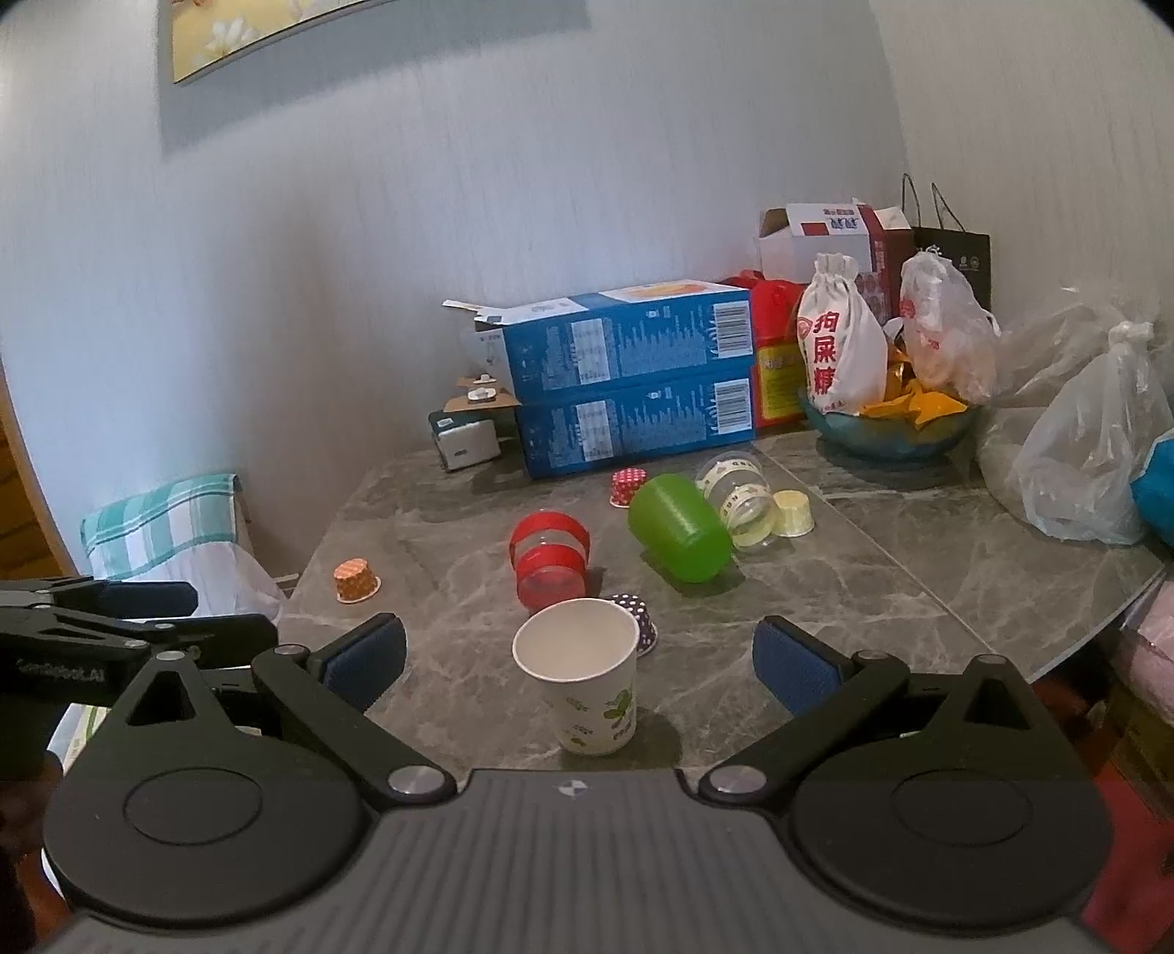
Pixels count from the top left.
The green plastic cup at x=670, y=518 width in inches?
2.5 inches.

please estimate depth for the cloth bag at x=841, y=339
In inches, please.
21.6 inches.

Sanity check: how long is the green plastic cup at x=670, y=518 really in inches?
3.9 inches.

